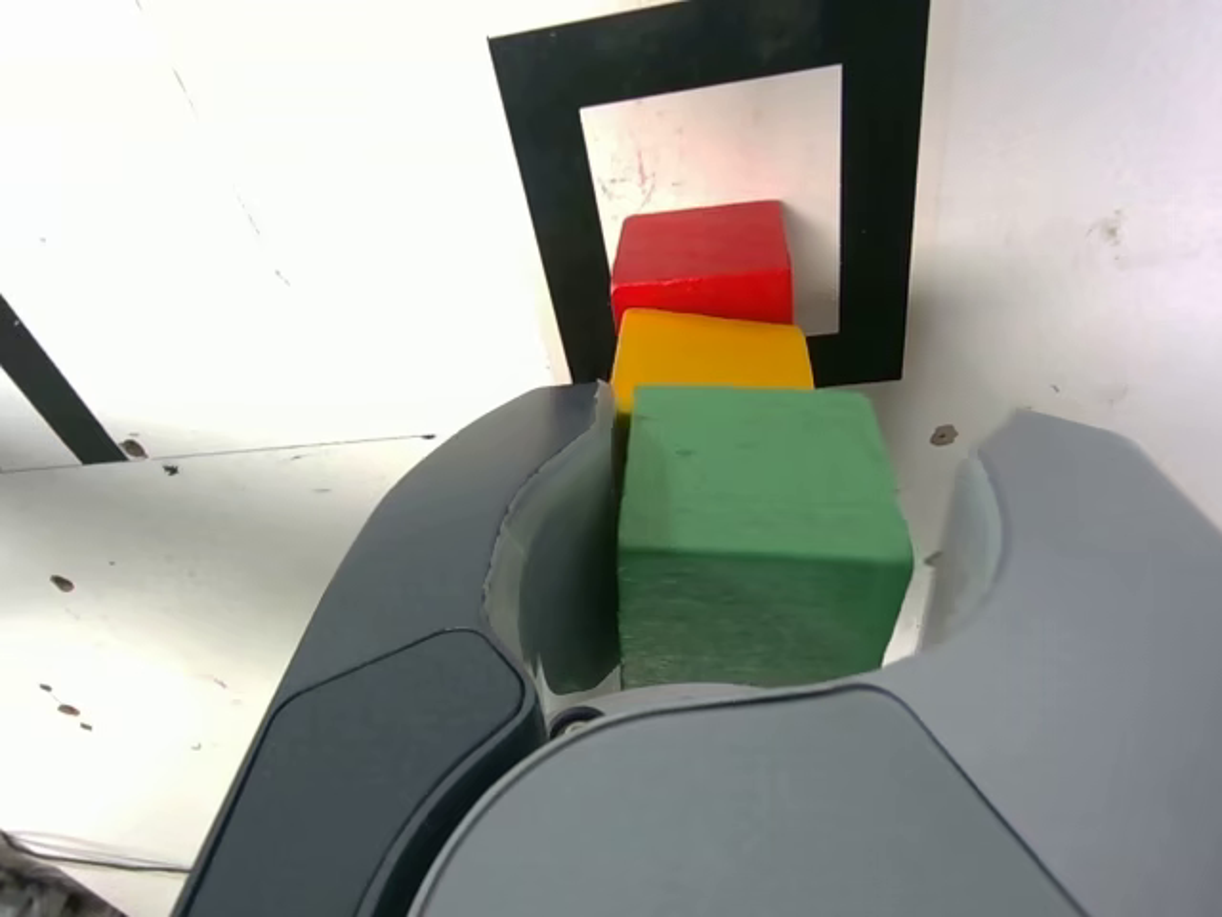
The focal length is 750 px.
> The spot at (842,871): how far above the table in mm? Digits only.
167
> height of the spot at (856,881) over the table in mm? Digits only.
168
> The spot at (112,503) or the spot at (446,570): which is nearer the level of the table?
spot at (112,503)
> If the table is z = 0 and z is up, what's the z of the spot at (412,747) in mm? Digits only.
157
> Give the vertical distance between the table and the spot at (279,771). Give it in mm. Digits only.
160
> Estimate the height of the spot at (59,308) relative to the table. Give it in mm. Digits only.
0
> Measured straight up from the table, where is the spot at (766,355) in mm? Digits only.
51
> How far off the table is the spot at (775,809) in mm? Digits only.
163
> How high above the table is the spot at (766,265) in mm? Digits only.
35
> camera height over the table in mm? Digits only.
189
